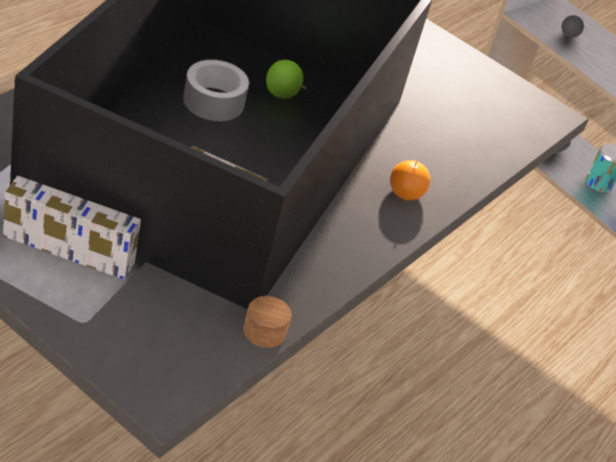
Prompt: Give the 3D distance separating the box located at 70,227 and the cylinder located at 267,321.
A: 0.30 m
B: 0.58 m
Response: A: 0.30 m

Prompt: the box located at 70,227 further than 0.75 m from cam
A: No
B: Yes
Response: B: Yes

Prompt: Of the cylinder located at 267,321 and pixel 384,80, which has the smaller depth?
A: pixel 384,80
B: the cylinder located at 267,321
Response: B: the cylinder located at 267,321

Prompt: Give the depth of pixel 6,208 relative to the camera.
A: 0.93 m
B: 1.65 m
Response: B: 1.65 m

